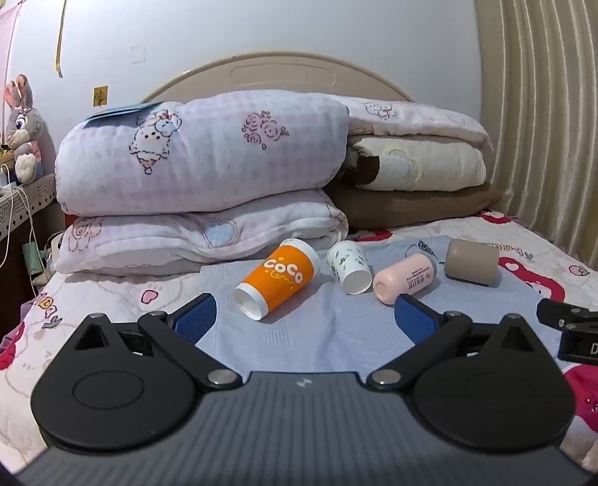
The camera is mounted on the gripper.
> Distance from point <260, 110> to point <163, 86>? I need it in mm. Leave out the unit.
614
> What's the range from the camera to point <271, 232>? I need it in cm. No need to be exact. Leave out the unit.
52
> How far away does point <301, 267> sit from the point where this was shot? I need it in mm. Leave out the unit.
415
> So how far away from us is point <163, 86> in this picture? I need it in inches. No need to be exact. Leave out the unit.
32
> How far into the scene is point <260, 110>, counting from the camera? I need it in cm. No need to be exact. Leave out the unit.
47
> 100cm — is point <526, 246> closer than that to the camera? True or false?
True
